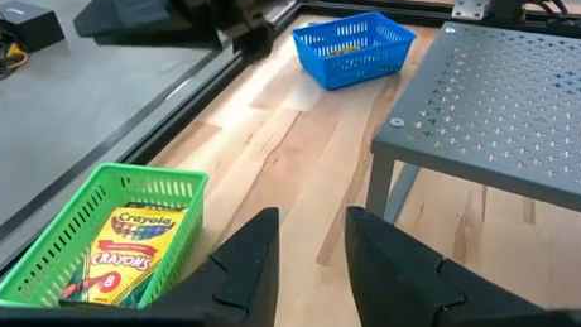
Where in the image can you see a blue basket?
(353, 46)

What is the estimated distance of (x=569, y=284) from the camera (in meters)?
0.34

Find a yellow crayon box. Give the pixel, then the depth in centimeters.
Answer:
(129,250), 33.9 centimeters

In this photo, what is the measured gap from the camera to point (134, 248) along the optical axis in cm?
34.0

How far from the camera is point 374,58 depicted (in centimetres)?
57.3

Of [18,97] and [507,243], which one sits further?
[18,97]

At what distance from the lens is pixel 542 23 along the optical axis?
2.231 feet

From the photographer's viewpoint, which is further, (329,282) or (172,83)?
(172,83)

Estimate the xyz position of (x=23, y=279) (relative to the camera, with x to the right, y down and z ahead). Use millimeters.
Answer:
(-199, 87, 298)

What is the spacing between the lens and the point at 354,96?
1.854 feet

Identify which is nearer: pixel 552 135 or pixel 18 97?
pixel 552 135

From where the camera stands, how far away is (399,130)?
0.28 m

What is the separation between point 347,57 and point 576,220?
1.043ft

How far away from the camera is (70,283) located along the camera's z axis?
32.0cm

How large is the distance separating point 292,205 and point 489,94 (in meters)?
0.21

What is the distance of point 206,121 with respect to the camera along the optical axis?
21.10 inches

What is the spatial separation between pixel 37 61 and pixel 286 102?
9.126ft

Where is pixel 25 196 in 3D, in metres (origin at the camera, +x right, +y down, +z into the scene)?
(-1.119, 0.139, 1.681)

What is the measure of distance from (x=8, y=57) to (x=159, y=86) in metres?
1.25
